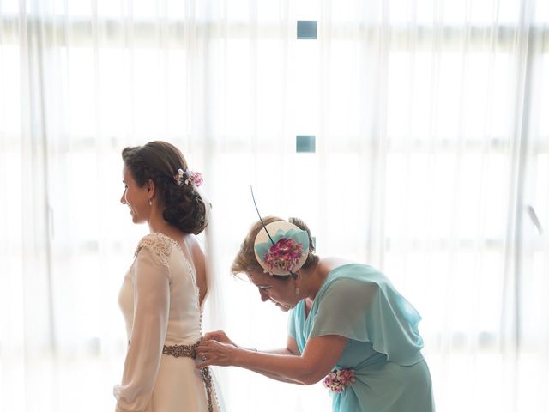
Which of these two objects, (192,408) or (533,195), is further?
(533,195)

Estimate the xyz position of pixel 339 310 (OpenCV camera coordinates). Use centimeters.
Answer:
(20, 32, 187)

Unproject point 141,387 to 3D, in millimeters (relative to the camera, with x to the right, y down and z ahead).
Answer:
(-385, 523, 1776)

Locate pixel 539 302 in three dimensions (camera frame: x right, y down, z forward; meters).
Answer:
(1.43, 0.52, 3.32)

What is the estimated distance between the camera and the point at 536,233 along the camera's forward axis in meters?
3.28

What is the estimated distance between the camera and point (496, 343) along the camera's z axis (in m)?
3.29

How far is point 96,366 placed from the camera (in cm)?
311

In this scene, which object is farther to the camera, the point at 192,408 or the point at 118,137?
the point at 118,137

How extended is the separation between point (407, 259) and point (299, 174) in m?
0.71

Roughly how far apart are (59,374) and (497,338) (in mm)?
2273

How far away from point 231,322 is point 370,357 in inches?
48.8

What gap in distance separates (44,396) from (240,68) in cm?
191

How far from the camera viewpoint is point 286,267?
187cm

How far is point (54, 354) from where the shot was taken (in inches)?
121

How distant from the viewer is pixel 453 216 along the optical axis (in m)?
3.19

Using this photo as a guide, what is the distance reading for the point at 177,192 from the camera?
192 centimetres

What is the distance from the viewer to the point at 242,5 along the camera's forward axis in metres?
3.03

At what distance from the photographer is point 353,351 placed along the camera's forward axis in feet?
6.48

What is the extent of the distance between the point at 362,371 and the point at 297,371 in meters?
0.25

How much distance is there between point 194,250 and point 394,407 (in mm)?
814
